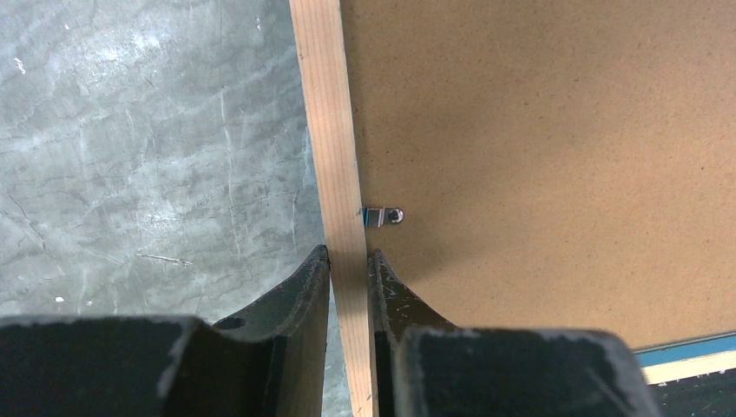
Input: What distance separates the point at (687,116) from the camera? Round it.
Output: 0.15 metres
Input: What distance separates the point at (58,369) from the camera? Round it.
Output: 0.03 metres
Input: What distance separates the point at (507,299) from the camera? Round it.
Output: 0.17 metres
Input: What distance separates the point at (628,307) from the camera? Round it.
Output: 0.19 metres
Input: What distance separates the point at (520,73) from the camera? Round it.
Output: 0.14 metres
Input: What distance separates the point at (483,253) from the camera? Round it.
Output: 0.16 metres
